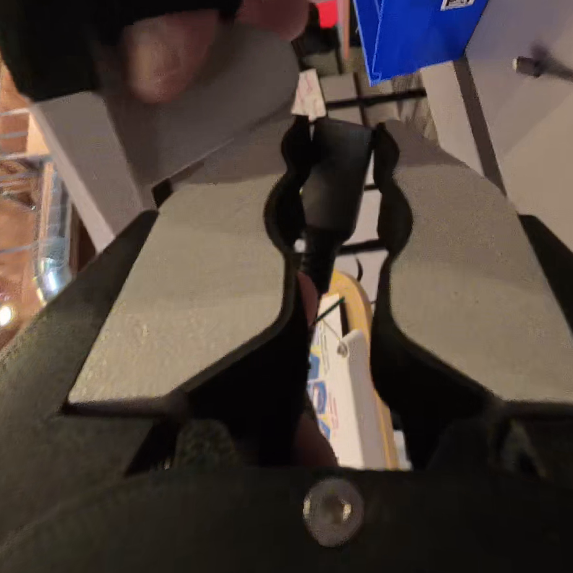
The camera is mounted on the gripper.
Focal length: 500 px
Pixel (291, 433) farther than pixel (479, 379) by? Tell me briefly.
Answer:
Roughly 38 mm.
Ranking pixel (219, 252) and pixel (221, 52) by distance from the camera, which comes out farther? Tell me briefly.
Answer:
Pixel (221, 52) is further.
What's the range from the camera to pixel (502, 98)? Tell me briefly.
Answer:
Its depth is about 404 mm.
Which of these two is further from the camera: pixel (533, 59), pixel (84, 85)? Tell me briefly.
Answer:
Pixel (533, 59) sits farther back.
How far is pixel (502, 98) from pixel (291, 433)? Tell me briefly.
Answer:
That's roughly 406 mm.
